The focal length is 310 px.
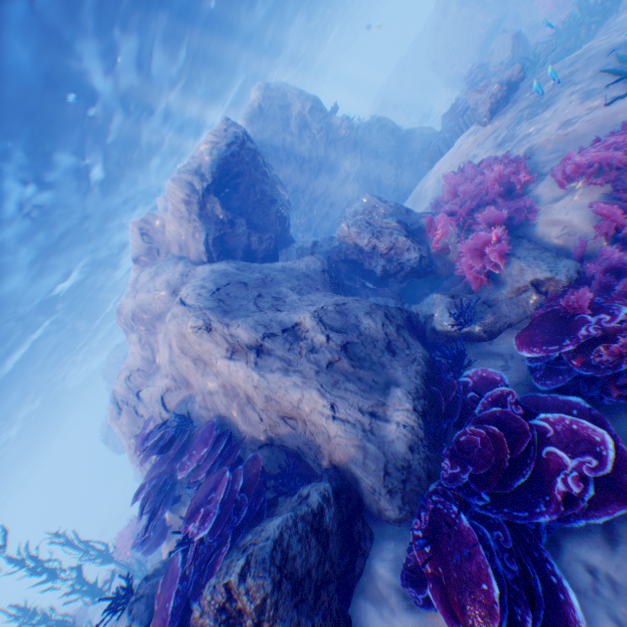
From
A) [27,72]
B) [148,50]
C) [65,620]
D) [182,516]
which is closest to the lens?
[182,516]

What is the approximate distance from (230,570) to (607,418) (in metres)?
4.52

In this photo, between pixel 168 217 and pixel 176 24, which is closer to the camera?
pixel 168 217

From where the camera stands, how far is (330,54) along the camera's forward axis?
3922cm

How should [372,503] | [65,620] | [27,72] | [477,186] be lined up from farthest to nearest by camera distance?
[65,620], [27,72], [477,186], [372,503]

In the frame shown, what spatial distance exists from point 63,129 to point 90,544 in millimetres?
14109

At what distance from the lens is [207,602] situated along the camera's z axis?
318cm

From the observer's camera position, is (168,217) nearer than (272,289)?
No

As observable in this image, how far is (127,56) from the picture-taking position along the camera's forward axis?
10.5 meters

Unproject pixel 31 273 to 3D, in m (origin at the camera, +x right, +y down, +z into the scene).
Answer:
(-12.43, -1.75, 13.84)

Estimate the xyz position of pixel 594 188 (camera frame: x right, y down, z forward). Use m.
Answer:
(4.79, -2.13, 5.36)

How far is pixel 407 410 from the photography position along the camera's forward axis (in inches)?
173

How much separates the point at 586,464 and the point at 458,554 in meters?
1.34

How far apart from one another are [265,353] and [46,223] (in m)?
12.9

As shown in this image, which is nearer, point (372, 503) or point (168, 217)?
point (372, 503)

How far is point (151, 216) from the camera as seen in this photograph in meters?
9.66

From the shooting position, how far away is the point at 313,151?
14570 mm

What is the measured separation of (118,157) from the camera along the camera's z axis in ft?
45.2

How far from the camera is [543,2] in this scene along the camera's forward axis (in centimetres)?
1661

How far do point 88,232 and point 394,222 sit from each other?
51.5 feet

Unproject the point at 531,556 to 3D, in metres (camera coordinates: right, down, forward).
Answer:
(1.97, 2.20, 2.83)

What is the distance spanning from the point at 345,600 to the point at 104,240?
20283mm

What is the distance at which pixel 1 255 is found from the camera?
11.4 m
